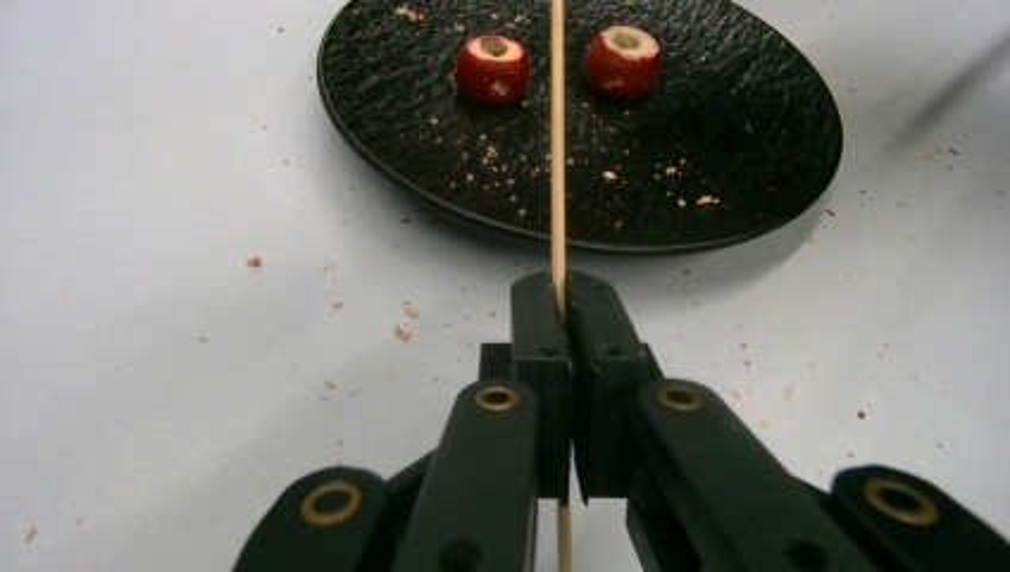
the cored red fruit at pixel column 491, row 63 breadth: 1.2 inches
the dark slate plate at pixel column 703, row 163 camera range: 7.7 inches
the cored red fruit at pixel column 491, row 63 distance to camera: 7.8 inches
